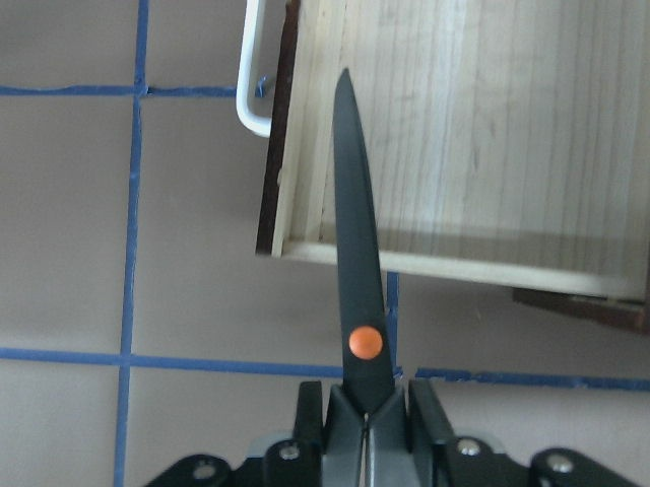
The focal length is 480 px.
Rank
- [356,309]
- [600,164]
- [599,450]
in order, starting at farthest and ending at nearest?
[599,450] > [600,164] > [356,309]

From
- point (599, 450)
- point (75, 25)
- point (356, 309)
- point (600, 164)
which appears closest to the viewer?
point (356, 309)

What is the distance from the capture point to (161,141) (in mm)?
429

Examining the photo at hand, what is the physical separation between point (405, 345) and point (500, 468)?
0.312 meters

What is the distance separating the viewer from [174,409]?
428 millimetres

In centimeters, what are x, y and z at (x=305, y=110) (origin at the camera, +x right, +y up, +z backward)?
(-1.5, 7.3, -26.0)

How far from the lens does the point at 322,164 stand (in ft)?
0.888

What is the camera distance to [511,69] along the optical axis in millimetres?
293

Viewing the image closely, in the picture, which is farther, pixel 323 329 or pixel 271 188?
pixel 323 329

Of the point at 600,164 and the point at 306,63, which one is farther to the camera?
the point at 600,164

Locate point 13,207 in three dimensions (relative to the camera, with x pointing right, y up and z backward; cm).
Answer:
(-29.6, 3.3, -43.8)

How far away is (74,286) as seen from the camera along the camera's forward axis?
1.425 feet

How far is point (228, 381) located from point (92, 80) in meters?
0.301

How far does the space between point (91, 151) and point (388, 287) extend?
0.296m

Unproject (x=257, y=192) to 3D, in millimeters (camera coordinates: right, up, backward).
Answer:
(-68, 45, -423)

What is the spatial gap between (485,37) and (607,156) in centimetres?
10.4

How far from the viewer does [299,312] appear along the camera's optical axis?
1.376 feet

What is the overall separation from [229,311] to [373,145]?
0.699 ft

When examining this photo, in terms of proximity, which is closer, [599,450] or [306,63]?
[306,63]

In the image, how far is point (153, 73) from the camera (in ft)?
1.411

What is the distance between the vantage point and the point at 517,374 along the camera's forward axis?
0.404 m

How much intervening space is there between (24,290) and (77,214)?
87 millimetres

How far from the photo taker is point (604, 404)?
0.398 meters
